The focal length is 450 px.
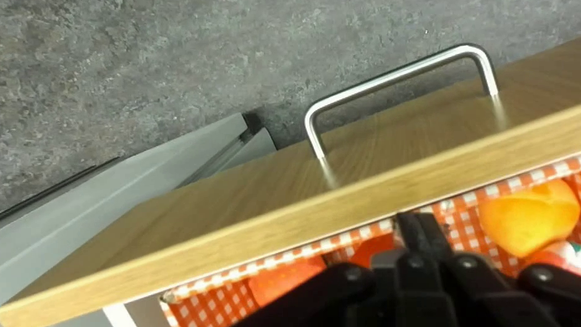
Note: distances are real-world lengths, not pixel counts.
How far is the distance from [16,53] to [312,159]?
113.2 centimetres

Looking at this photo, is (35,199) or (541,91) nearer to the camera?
(541,91)

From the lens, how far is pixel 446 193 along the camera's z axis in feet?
0.587

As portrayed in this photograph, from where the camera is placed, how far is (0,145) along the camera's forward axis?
1225 millimetres

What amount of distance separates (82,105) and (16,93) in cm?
16.9

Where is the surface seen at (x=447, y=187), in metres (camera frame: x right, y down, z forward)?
(0.064, 0.010, 0.178)

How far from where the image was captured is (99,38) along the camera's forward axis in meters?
1.092

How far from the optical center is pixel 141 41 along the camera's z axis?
1074 mm

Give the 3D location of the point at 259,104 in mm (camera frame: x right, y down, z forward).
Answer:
(-68, -135, 1054)

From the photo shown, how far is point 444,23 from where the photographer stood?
927 millimetres

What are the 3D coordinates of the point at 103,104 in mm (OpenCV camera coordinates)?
(-444, -141, 1136)

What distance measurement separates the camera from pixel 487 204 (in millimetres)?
265

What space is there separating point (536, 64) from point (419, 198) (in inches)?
5.36

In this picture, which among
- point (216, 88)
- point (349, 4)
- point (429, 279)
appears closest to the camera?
point (429, 279)

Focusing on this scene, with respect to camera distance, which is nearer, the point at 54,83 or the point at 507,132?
the point at 507,132

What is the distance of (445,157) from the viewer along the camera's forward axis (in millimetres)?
175

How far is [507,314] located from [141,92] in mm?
1108

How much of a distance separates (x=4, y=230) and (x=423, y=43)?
0.798 m

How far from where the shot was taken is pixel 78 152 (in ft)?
3.888

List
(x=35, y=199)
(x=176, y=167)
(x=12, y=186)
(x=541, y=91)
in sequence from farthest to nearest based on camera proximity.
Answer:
(x=12, y=186) > (x=35, y=199) > (x=176, y=167) > (x=541, y=91)

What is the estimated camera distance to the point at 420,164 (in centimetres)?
17.8

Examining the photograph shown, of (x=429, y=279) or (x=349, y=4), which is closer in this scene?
(x=429, y=279)

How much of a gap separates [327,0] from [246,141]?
1.126 feet
